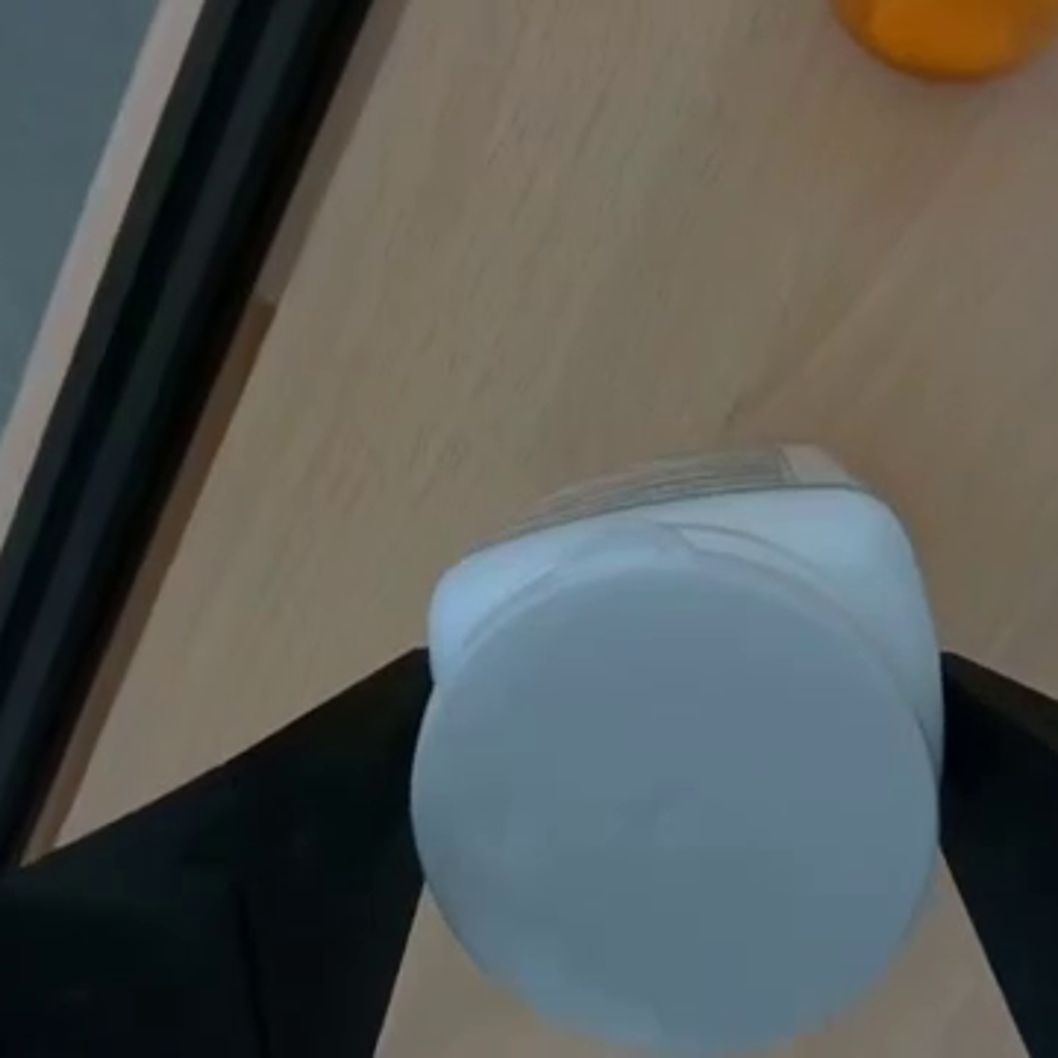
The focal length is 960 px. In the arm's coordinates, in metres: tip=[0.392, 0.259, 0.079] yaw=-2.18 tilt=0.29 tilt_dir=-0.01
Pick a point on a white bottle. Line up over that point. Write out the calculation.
White bottle: pixel (680, 750)
Where the gripper would land: (699, 704)
Offset right in the image ≈ 0.002 m
Offset up in the image ≈ 0.008 m (measured in the arm's xy plane; from this camera angle, the point appears below the landing spot)
Image right, in the arm's axes = (cos(yaw), sin(yaw)) = (cos(-2.18), sin(-2.18)) = (-0.572, -0.820)
Image up, in the arm's axes = (-sin(yaw), cos(yaw)) = (0.820, -0.572)
Move = offset right × image right + offset up × image up = 0.002 × (-0.572, -0.820) + 0.008 × (0.820, -0.572) = (0.005, -0.006) m
New position = tip + move = (0.392, 0.259) + (0.005, -0.006) = (0.397, 0.253) m
Length of the move = √(0.005² + (-0.006)²) = 0.008 m
Lined up before moving (within 0.02 m)? 0.008 < 0.02, so yes
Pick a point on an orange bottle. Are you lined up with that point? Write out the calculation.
Orange bottle: pixel (962, 45)
Where the gripper would land: (699, 704)
Offset right in the image ≈ 0.032 m
Offset up in the image ≈ 0.081 m
Image right, in the arm's axes = (cos(yaw), sin(yaw)) = (cos(-2.18), sin(-2.18)) = (-0.572, -0.820)
Image up, in the arm's axes = (-sin(yaw), cos(yaw)) = (0.820, -0.572)
Move = offset right × image right + offset up × image up = 0.032 × (-0.572, -0.820) + 0.081 × (0.820, -0.572) = (0.048, -0.073) m
New position = tip + move = (0.392, 0.259) + (0.048, -0.073) = (0.440, 0.186) m
Length of the move = √(0.048² + (-0.073)²) = 0.087 m
Lined up (within 0.02 m)? 0.087 ≥ 0.02, so no
